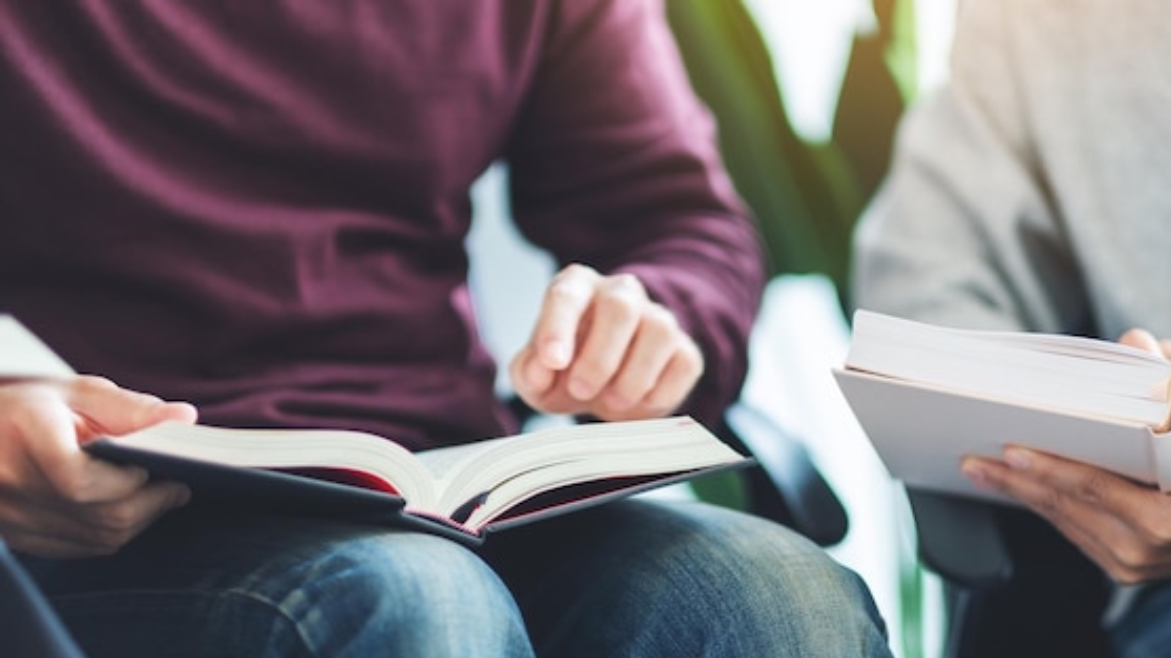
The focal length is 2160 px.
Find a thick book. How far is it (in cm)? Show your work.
Position in the image: (434, 474)
Edges: (87, 448), (749, 461)
Span in pixels = sqrt((749 - 87)**2 + (461 - 448)**2) = 662 px
Actual span ~ 31.0 cm
Depth = focal length * actual span / span in pixels = 2160 * 31.0 / 662 = 101.1 cm
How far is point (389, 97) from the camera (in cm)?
123.9
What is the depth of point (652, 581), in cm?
110.3
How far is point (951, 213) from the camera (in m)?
1.37
